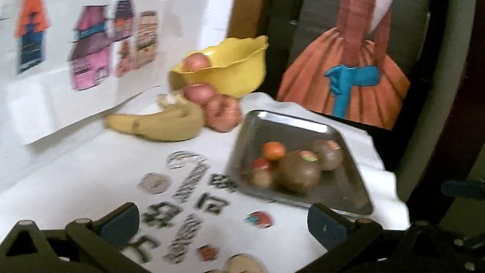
Taking the yellow bowl seen at (x=238, y=70) as the fixed target, in which direction, right or left, must the metal tray seen at (x=340, y=189) travel within the frame? Answer in JSON.
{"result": "left"}
Considering only the image's vertical axis, to reach the large brown fruit seen at (x=299, y=168), which way does the banana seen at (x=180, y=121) need to move? Answer in JSON.
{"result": "down"}
For the yellow bowl seen at (x=238, y=70) to reach the location of the large brown fruit seen at (x=299, y=168), what distances along the camera's left/right, up/down and forward/back are needed? I need it in centimeters. Roughly is fine. Positive means right and up and forward. Answer in JSON.
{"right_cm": 7, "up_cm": -17, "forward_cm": -17}
